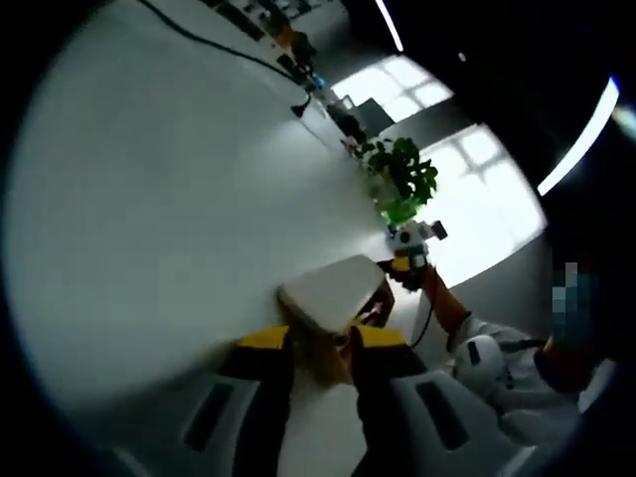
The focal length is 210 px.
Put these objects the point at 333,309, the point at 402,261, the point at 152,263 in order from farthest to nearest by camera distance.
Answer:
the point at 402,261 → the point at 333,309 → the point at 152,263

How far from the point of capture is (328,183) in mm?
392

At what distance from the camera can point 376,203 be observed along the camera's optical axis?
0.95 metres

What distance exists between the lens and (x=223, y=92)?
0.19m

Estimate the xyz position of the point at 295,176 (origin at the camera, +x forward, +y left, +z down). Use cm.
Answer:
(26.9, 3.8, -8.0)

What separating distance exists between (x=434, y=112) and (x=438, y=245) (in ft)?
6.59

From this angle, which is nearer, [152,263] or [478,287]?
[152,263]

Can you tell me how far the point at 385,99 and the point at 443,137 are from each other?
1.25 metres

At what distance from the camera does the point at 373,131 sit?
8.283ft

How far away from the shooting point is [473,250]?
206.1 centimetres

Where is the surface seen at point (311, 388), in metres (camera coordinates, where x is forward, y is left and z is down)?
(0.121, 0.009, 0.109)

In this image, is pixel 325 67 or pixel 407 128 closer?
pixel 407 128

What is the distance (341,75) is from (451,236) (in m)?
3.69

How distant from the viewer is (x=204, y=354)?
0.247 feet

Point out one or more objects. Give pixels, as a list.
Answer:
- black cable (228, 50)

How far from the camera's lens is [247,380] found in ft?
0.19

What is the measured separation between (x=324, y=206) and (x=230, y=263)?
214 millimetres

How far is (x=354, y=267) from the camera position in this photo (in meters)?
0.26
